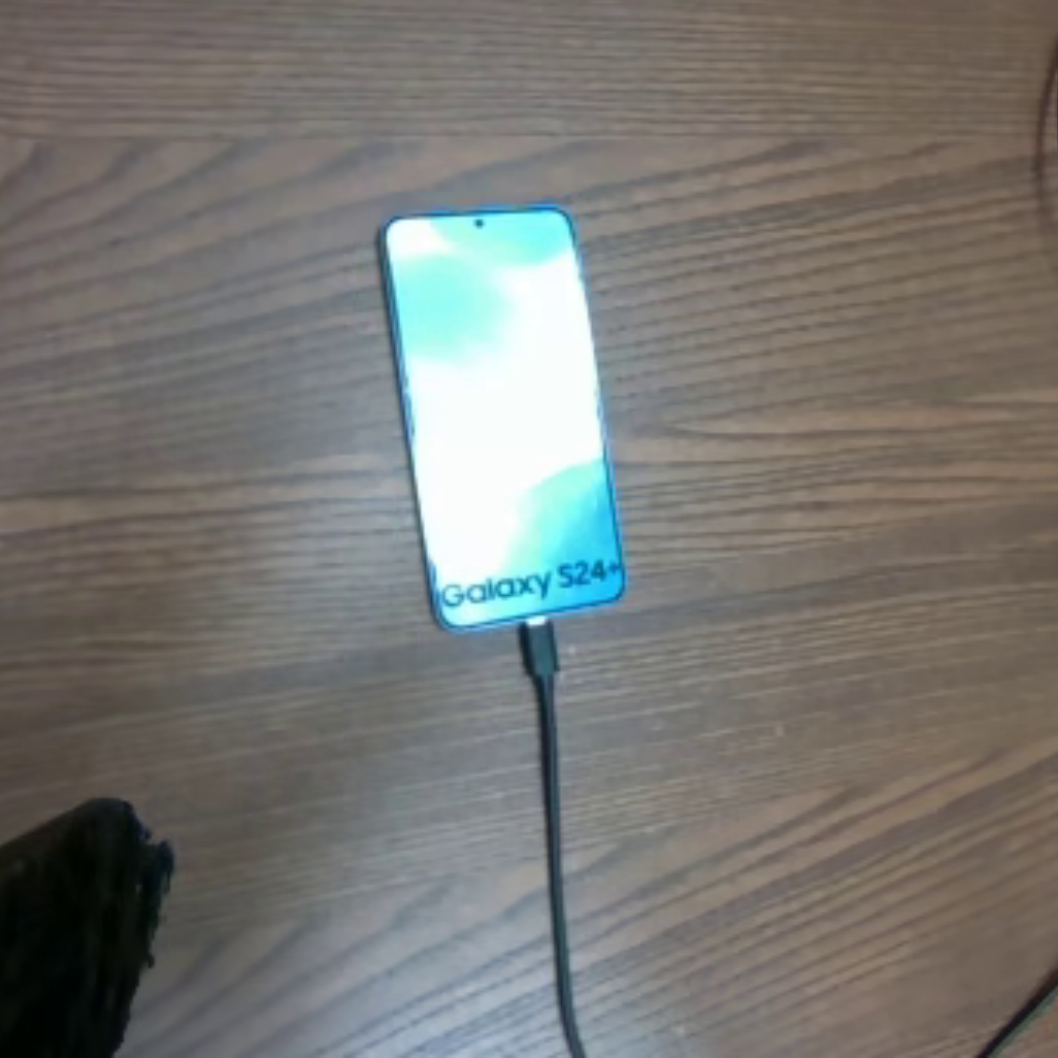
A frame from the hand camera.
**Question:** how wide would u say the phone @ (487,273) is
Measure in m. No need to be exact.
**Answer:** Close to 0.07 meters.

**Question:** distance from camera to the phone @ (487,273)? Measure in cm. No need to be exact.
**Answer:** It's 38 centimeters away.

